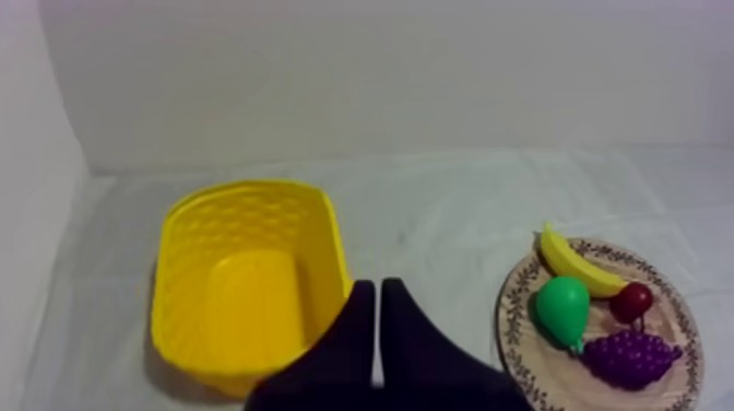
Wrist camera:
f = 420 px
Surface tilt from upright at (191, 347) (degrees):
14 deg
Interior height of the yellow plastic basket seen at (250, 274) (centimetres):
11.1 centimeters
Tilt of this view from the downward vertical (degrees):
45 deg
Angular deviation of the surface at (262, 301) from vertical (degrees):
89 deg
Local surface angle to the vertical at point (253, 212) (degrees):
5 deg
